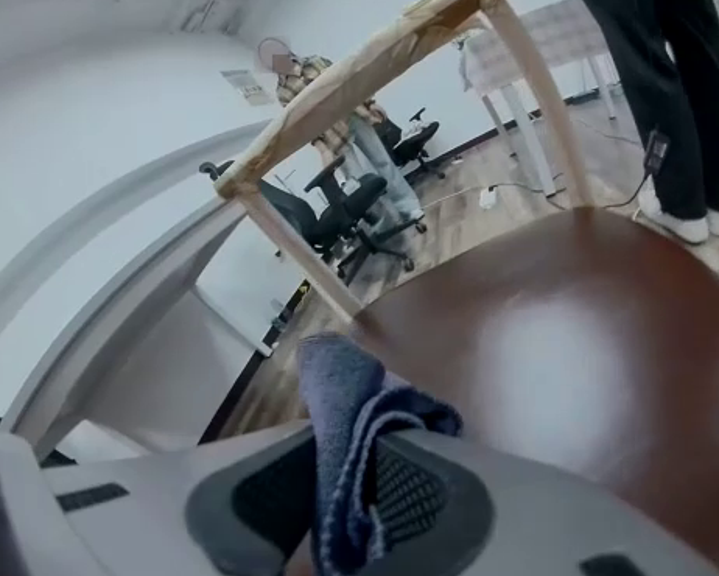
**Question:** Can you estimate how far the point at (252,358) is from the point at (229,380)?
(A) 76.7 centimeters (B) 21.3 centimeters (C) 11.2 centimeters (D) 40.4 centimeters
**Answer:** (B) 21.3 centimeters

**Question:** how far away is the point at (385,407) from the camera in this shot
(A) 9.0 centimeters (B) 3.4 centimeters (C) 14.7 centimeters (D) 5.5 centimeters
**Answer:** (A) 9.0 centimeters

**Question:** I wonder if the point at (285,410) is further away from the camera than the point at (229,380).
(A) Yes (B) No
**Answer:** (B) No

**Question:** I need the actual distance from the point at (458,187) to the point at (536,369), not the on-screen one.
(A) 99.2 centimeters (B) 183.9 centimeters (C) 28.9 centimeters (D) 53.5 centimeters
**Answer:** (B) 183.9 centimeters

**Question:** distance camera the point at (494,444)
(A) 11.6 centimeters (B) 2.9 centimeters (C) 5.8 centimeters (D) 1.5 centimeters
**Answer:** (A) 11.6 centimeters

